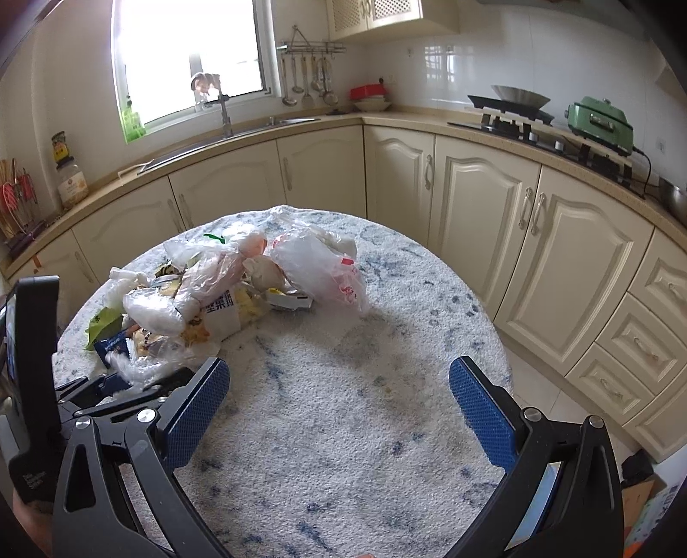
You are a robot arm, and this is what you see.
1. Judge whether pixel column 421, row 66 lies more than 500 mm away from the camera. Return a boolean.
true
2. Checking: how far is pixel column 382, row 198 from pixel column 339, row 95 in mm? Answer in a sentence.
The vector from pixel column 382, row 198 to pixel column 339, row 95 has a length of 835 mm.
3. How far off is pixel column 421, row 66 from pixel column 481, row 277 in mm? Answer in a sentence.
Taking depth into account, pixel column 481, row 277 and pixel column 421, row 66 are 1229 mm apart.
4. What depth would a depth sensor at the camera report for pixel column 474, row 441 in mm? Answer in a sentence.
The estimated depth of pixel column 474, row 441 from the camera is 131 mm.
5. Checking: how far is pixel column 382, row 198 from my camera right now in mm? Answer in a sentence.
The range from the camera to pixel column 382, row 198 is 1169 mm.
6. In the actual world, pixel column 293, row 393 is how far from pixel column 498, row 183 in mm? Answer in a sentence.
As the crow flies, pixel column 293, row 393 to pixel column 498, row 183 is 822 mm.
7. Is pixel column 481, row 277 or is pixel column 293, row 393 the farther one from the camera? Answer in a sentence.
Looking at pixel column 481, row 277 and pixel column 293, row 393, the one further back is pixel column 481, row 277.
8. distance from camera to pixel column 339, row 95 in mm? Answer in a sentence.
From where the picture was taken, pixel column 339, row 95 is about 1373 mm away.
